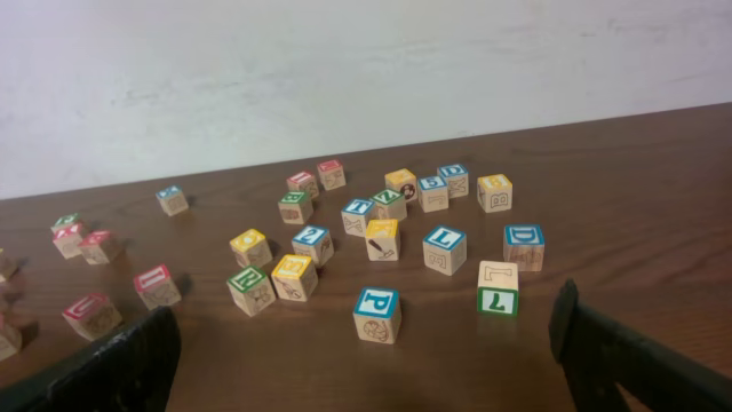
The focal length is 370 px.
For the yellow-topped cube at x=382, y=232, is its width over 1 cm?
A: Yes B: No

A

